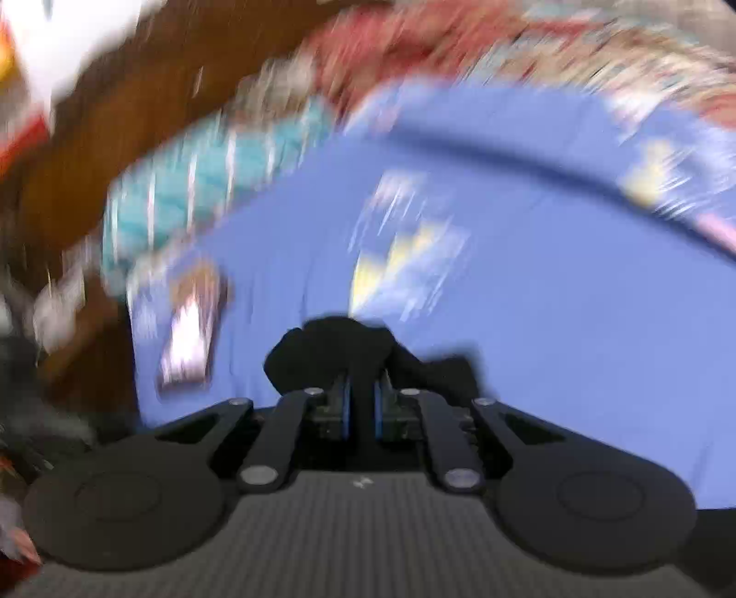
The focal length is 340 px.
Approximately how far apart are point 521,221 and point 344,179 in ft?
0.994

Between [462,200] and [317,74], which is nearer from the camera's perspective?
[462,200]

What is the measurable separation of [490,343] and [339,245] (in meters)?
0.223

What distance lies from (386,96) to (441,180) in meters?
0.328

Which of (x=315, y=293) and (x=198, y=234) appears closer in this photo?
(x=315, y=293)

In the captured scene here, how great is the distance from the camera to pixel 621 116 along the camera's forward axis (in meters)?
0.281

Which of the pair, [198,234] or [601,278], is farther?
[198,234]

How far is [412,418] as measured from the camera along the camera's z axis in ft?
0.286

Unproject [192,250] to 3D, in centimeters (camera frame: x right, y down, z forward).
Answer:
(-30.4, -7.2, 56.0)

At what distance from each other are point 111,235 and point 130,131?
0.382 meters

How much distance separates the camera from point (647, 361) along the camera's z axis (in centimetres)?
19.1

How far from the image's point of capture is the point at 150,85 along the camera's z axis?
0.694 metres

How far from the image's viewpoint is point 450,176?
1.412 ft

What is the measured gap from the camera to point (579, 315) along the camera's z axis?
243 millimetres

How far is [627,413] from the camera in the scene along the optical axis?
17.4 cm

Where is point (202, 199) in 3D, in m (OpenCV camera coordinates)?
(-0.309, -0.177, 0.598)

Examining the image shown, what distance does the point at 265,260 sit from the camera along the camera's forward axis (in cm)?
44.0

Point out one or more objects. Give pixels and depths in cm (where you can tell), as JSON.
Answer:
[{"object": "blue sheet", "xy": [529, 299], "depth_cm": 27.3}, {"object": "pants", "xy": [340, 349]}]
